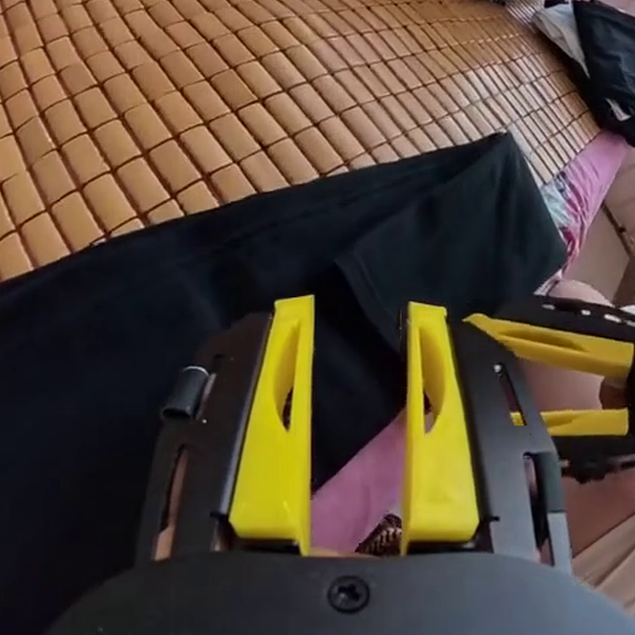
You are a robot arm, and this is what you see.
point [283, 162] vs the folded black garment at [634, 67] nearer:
point [283, 162]
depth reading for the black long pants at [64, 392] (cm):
17
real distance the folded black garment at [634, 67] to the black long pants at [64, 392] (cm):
79
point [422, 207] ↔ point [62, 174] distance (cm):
25
